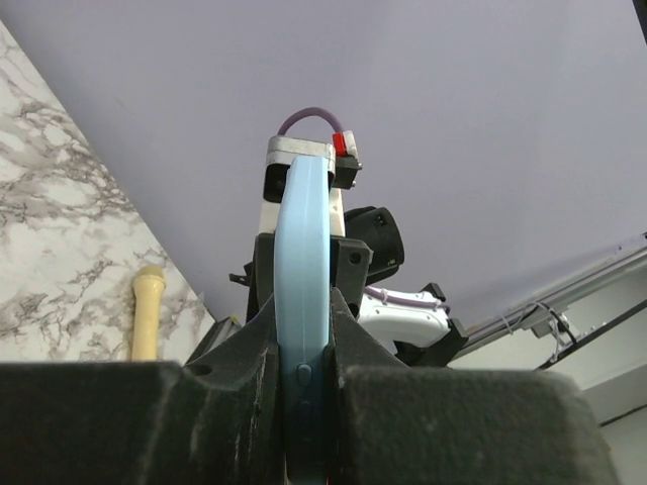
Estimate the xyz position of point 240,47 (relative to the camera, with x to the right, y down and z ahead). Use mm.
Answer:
(-156, -362, 714)

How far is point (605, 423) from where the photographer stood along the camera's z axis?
9.294 feet

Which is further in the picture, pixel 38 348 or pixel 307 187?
pixel 38 348

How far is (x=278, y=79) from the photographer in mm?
723

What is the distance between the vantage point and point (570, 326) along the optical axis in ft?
2.427

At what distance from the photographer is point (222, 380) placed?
67mm

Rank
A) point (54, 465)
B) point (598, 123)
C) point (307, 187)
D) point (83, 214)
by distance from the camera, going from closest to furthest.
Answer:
point (54, 465), point (307, 187), point (83, 214), point (598, 123)

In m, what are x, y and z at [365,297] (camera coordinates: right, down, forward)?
(0.045, 0.057, 0.450)

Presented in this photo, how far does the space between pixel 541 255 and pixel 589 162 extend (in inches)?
7.64

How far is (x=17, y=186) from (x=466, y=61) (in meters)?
0.725

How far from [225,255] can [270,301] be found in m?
0.730

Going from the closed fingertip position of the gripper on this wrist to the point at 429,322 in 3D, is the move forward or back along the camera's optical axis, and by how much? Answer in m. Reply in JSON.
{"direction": "forward", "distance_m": 0.344}

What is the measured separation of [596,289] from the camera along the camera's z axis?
780mm

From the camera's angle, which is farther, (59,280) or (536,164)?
(536,164)

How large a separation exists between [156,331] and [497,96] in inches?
27.36

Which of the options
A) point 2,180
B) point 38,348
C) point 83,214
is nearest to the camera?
point 38,348

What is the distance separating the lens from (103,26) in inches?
28.17

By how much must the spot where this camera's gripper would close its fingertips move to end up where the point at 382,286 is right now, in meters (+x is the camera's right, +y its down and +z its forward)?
(0.124, 0.063, 0.679)

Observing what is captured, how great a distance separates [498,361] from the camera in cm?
247.1

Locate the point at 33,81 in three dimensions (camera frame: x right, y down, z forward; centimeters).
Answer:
(-50.2, -28.5, 67.2)

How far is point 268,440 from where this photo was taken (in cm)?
8.0

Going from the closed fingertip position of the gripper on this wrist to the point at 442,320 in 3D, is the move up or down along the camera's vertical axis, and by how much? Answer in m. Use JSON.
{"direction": "down", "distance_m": 0.076}

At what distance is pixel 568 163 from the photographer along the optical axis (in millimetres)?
732

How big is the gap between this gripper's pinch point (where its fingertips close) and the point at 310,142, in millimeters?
122

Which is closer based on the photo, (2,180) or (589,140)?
(2,180)

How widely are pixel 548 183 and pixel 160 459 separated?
84.4cm

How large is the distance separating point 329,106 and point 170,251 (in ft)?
1.433
